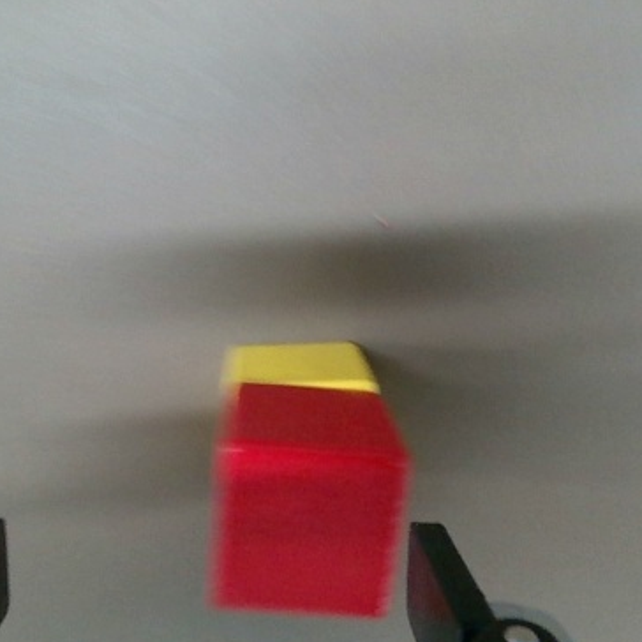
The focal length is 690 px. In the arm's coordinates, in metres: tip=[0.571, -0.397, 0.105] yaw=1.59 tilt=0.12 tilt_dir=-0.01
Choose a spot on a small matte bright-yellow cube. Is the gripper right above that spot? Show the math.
Small matte bright-yellow cube: at (311, 364)
Where the gripper would land: (212, 507)
Offset right in the image ≈ 0.031 m
Offset up in the image ≈ 0.012 m
Image right, in the arm's axes = (cos(yaw), sin(yaw)) = (cos(1.59), sin(1.59)) = (-0.019, 1.000)
Image up, in the arm's axes = (-sin(yaw), cos(yaw)) = (-1.000, -0.019)
Move = offset right · image right + offset up · image up = 0.031 · (-0.019, 1.000) + 0.012 · (-1.000, -0.019) = (-0.013, 0.031) m
New position = tip + move = (0.571, -0.397) + (-0.013, 0.031) = (0.558, -0.366) m
Distance to move = √((-0.013)² + 0.031²) = 0.034 m
Lined up (within 0.02 m)? 0.034 ≥ 0.02, so no
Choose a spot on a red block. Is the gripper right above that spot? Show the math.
Red block: at (311, 461)
Where the gripper would land: (212, 507)
Offset right in the image ≈ 0.025 m
Offset up in the image ≈ 0.014 m
Image right, in the arm's axes = (cos(yaw), sin(yaw)) = (cos(1.59), sin(1.59)) = (-0.019, 1.000)
Image up, in the arm's axes = (-sin(yaw), cos(yaw)) = (-1.000, -0.019)
Move = offset right · image right + offset up · image up = 0.025 · (-0.019, 1.000) + 0.014 · (-1.000, -0.019) = (-0.014, 0.025) m
New position = tip + move = (0.571, -0.397) + (-0.014, 0.025) = (0.557, -0.372) m
Distance to move = √((-0.014)² + 0.025²) = 0.029 m
Lined up (within 0.02 m)? 0.029 ≥ 0.02, so no
